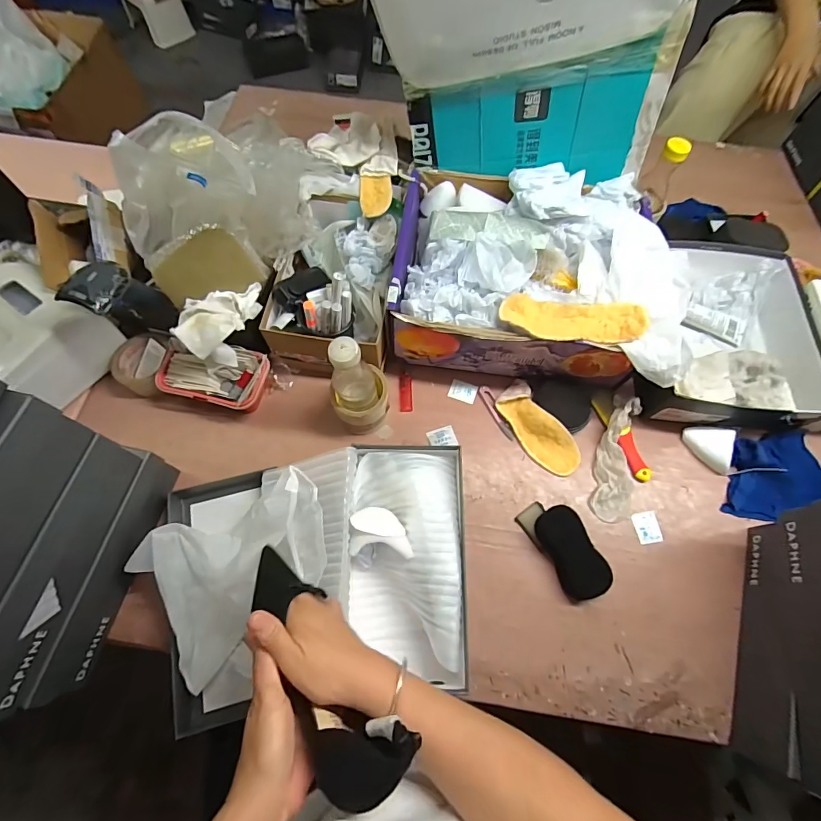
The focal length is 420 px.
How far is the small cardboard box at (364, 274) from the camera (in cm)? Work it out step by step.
Edge pixels: (329, 224), (328, 376)
Physical size across the view ≈ 25.9 cm
Apparent size = √((329 - 328)² + (376 - 224)²) = 152 px
Depth = focal length · physical size / apparent size = 420 · 25.9 / 152 = 71.6 cm
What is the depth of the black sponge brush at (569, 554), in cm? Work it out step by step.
Edge pixels: (550, 507), (596, 598)
Physical size across the view ≈ 14.8 cm
Apparent size = √((596 - 550)² + (598 - 507)²) = 102 px
Depth = focal length · physical size / apparent size = 420 · 14.8 / 102 = 60.9 cm
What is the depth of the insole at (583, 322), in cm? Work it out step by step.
Edge pixels: (498, 312), (648, 326)
Physical size across the view ≈ 21.5 cm
Apparent size = √((648 - 498)² + (326 - 312)²) = 151 px
Depth = focal length · physical size / apparent size = 420 · 21.5 / 151 = 59.8 cm
